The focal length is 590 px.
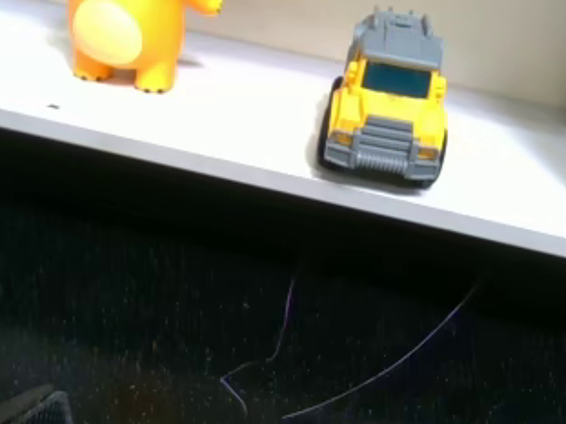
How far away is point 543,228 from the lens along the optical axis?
28.4 centimetres

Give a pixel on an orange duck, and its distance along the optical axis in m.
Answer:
(122, 6), 0.336 m

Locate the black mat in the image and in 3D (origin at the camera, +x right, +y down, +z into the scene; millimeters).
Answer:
[113, 343], at (-91, 71, 322)

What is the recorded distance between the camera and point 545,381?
33.0 centimetres

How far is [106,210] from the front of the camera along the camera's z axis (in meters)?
0.430

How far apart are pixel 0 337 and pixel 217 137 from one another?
6.16 inches

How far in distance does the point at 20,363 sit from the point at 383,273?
0.228m

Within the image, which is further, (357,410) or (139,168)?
(139,168)

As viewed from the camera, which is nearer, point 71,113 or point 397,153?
point 397,153

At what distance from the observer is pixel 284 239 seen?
425 millimetres

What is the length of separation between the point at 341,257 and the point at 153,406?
175 millimetres

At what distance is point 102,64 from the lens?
36.9cm

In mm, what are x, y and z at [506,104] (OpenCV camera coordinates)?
(163, -78, 425)

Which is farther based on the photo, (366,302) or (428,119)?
(366,302)

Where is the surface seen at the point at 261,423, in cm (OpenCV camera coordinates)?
(-1.0, 10.4, 28.5)

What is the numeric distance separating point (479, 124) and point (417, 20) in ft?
0.342

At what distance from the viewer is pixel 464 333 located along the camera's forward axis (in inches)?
14.16

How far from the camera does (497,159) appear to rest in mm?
344

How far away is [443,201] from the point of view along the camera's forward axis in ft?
0.972
